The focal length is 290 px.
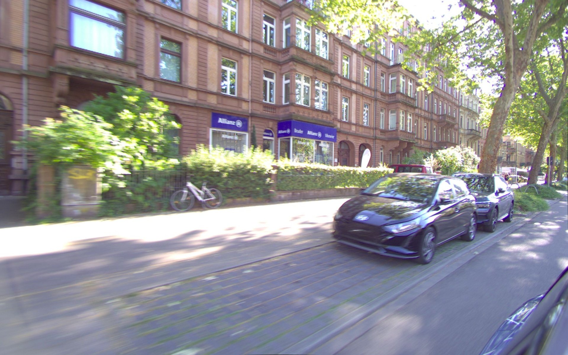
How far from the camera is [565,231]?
25.4ft

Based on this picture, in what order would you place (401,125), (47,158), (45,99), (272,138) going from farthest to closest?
(401,125)
(272,138)
(45,99)
(47,158)

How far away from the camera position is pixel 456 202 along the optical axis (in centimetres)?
577

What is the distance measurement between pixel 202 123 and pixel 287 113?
604 cm

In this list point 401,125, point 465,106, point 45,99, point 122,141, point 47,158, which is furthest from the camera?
point 465,106

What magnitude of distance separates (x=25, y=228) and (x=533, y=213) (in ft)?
53.1

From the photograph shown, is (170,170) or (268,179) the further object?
(268,179)

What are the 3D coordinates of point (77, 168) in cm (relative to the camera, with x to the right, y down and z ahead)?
(-507, -13, 735)

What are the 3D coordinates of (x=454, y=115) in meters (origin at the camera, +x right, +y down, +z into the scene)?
(25.10, -8.08, 42.39)

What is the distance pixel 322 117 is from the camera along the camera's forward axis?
21.7 m

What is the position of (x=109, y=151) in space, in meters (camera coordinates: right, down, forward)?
(-4.34, -0.55, 7.48)

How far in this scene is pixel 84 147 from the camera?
7625 millimetres

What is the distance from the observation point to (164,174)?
930 cm

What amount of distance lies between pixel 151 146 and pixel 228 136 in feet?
27.0

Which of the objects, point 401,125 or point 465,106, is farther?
point 465,106

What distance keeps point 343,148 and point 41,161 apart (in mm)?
23117

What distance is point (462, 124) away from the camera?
161ft

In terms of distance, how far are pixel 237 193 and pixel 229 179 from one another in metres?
0.66

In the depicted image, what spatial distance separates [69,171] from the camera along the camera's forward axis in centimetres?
725

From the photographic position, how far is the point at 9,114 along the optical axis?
11.3 metres

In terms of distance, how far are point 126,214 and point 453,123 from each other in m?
46.8

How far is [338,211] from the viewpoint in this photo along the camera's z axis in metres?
5.57

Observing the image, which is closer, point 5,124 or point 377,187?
point 377,187
